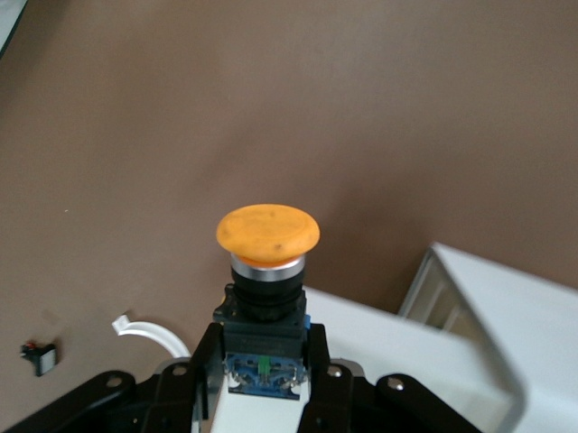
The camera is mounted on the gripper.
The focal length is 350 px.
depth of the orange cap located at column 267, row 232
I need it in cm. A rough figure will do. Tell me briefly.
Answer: 13 centimetres from the camera.
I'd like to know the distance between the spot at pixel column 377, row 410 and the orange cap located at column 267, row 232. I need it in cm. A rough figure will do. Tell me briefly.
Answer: Best guess: 7 centimetres.
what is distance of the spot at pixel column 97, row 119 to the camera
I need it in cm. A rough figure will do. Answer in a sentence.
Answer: The spot at pixel column 97, row 119 sits about 50 centimetres away.
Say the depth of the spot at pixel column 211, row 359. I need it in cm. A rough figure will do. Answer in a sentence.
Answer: I'd say 13 centimetres.
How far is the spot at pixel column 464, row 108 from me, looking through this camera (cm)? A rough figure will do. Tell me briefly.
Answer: About 42 centimetres.
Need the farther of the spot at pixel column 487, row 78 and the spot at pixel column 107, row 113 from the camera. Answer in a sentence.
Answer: I'd go with the spot at pixel column 107, row 113.
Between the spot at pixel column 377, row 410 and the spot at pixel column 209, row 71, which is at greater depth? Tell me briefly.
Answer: The spot at pixel column 209, row 71, by depth.
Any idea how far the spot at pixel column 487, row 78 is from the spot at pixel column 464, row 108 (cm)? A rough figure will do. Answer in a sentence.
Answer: It comes to 4 centimetres.
